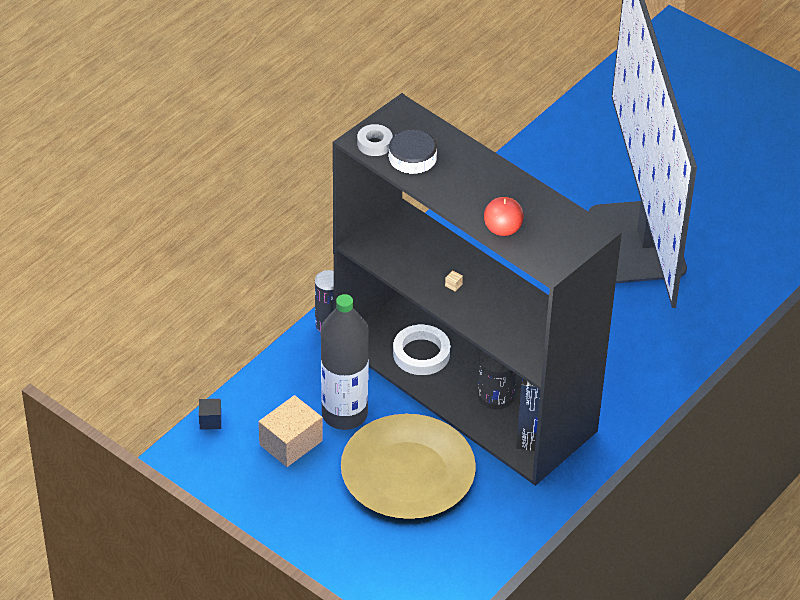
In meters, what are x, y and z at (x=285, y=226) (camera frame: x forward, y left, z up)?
(5.692, 0.275, 0.177)

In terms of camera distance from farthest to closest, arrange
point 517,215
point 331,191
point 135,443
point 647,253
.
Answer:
1. point 331,191
2. point 135,443
3. point 647,253
4. point 517,215

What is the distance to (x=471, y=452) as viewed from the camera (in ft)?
14.472

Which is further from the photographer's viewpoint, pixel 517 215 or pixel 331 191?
pixel 331 191

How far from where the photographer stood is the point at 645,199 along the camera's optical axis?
4.685 m

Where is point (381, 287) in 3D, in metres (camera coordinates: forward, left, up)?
(4.640, 0.036, 0.024)

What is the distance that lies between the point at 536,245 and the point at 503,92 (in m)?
2.014

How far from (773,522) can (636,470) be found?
2.943 feet

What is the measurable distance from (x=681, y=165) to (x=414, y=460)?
2.421 feet

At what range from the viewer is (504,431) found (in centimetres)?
446.8

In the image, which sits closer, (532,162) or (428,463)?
(428,463)

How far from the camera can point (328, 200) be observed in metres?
5.755

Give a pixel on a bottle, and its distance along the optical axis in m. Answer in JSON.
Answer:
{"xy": [495, 383], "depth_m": 4.450}

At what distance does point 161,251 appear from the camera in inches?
221.55

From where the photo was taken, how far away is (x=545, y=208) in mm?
4129

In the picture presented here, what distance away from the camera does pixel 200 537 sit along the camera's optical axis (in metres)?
3.888

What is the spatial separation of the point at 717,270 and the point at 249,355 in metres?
1.183

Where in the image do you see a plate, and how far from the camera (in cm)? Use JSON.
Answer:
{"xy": [408, 466], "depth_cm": 441.1}

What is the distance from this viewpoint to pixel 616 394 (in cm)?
454.6
